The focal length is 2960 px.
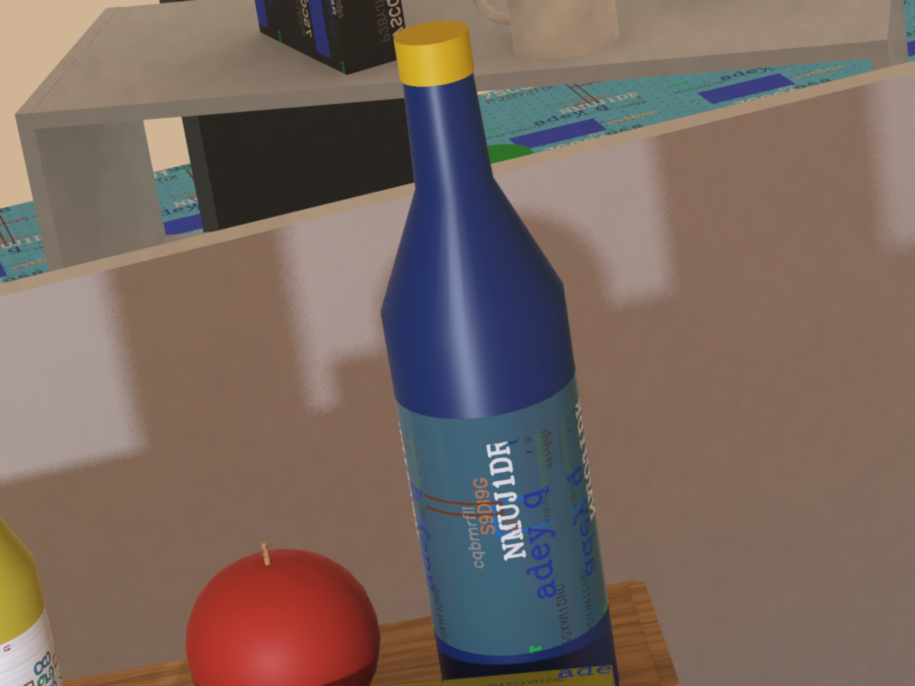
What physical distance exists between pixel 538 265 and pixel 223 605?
0.20 meters

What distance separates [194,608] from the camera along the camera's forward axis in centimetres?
126.7

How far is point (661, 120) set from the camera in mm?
5767

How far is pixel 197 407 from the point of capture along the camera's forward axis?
1752mm

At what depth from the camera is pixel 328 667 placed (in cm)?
124.3

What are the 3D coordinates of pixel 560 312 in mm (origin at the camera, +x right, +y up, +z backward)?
(42, 13, -1201)

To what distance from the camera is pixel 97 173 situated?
105.19 inches

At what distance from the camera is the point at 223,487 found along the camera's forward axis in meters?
1.77

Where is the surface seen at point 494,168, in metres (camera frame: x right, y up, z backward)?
(0.022, 0.104, -1.768)

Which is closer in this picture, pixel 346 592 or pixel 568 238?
pixel 346 592

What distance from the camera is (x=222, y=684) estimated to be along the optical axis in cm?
124.7

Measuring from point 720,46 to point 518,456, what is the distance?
4.108 ft

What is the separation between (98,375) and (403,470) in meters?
0.20

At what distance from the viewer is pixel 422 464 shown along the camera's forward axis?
1.22 m

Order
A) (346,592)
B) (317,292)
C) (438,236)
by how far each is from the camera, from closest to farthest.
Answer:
(438,236) < (346,592) < (317,292)

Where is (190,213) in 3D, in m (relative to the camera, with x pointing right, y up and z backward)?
(-0.512, 0.249, -5.673)

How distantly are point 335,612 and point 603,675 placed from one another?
118 mm

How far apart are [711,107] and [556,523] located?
4.63 m

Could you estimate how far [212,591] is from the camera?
4.140 ft

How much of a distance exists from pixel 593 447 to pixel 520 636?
0.61m

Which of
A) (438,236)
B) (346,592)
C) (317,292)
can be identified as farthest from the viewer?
(317,292)

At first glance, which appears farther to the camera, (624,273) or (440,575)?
(624,273)

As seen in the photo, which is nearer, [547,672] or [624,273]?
[547,672]
